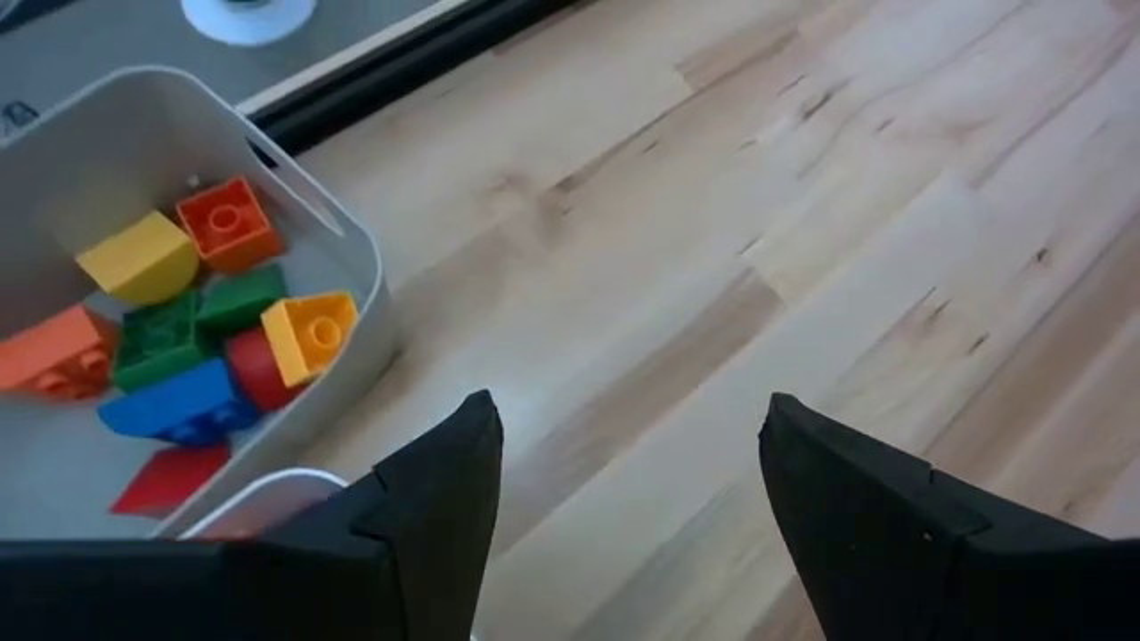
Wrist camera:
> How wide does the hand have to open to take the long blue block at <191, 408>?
Around 2.8 cm across.
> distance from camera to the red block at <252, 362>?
24.1 cm or so.
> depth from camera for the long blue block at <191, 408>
About 22.6 cm from the camera.
